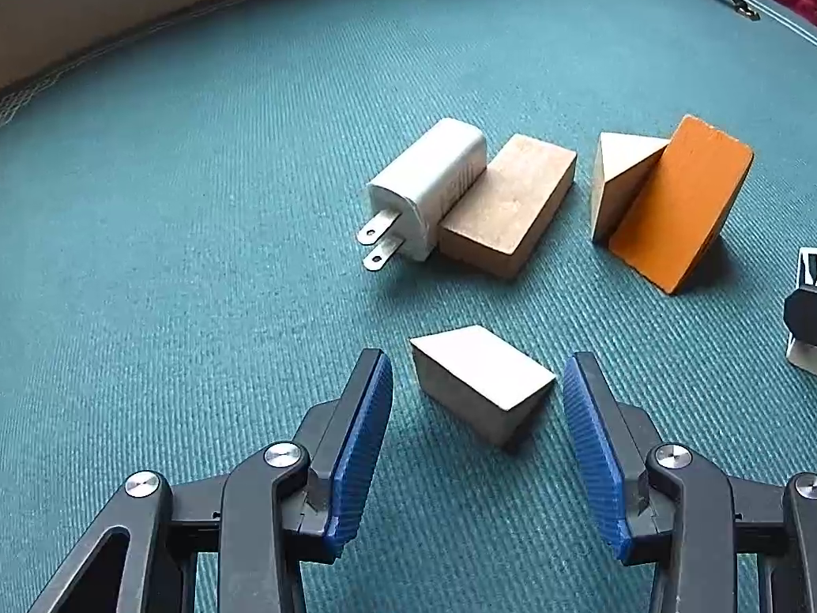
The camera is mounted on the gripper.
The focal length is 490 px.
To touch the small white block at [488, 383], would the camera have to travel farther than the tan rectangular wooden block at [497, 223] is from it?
no
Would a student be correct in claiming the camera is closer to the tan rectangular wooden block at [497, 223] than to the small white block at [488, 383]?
no
